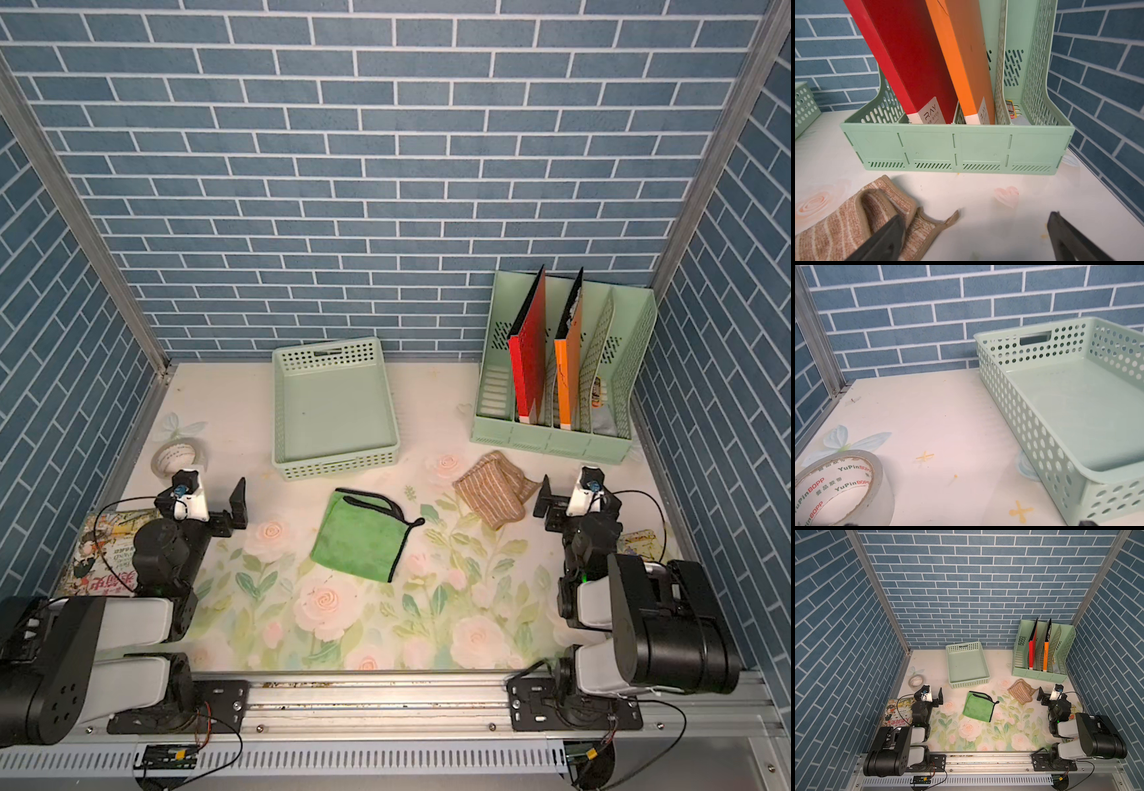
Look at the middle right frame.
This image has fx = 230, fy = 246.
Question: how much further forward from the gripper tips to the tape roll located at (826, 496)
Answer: Estimated 4.5 in.

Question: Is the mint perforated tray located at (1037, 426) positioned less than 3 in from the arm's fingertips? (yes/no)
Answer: No.

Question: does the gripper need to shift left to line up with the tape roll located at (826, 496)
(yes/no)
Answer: Yes.

